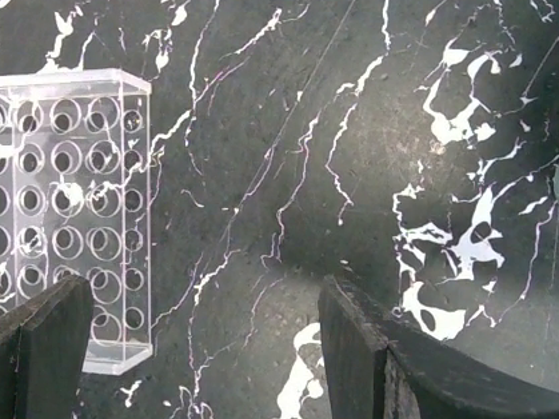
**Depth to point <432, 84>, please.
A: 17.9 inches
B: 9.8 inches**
B

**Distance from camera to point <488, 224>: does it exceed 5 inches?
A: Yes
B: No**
A

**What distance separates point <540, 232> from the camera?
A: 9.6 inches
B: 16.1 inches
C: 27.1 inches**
A

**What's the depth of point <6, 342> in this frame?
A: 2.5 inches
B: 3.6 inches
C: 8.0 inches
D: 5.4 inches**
B

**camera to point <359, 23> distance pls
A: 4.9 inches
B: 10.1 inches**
B

